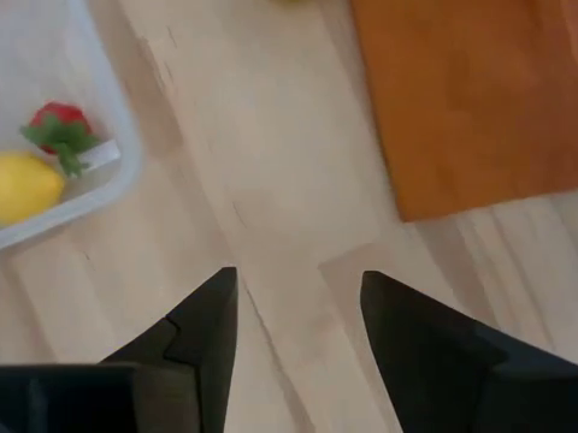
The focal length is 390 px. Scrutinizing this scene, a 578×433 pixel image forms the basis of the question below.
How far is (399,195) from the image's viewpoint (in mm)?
254

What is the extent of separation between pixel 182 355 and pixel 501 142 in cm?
25.6

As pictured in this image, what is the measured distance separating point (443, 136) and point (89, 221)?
0.232 meters

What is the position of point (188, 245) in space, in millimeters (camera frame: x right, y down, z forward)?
(-65, 19, 248)

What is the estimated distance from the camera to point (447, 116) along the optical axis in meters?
0.254

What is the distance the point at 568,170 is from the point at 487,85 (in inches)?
2.90

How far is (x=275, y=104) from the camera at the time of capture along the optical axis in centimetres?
25.0

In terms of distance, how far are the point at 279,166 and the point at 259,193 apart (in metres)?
0.021

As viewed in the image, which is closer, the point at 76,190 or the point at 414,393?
the point at 414,393

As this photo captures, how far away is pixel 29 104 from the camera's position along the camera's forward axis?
0.237 metres

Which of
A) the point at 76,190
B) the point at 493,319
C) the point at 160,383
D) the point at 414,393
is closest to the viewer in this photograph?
the point at 160,383

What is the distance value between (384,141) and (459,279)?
0.102 m

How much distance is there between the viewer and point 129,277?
245 mm

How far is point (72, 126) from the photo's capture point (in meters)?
0.212

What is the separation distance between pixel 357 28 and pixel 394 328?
0.715ft

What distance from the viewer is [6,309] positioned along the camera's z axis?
0.239 metres

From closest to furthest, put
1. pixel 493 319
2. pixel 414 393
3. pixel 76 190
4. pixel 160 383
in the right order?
pixel 160 383 < pixel 414 393 < pixel 76 190 < pixel 493 319

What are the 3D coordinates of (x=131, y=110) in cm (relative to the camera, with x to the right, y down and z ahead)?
(-10.1, -6.8, 24.3)

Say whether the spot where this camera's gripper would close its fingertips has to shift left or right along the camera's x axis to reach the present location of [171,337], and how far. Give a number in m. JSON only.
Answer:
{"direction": "left", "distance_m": 0.022}

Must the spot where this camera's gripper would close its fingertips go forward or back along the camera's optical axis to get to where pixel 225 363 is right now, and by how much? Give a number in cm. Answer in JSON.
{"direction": "back", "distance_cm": 2.5}

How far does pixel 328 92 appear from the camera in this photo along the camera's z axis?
0.828 feet

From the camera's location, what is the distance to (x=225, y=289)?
0.090m

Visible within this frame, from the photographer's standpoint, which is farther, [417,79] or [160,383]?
[417,79]

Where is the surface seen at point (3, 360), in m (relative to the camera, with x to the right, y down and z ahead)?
(-0.188, 0.095, 0.240)

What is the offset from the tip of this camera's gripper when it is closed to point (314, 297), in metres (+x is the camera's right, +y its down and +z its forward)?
(0.015, 0.033, 0.146)

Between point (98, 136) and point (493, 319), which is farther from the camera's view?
point (493, 319)

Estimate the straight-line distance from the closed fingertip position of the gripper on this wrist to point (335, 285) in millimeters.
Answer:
151
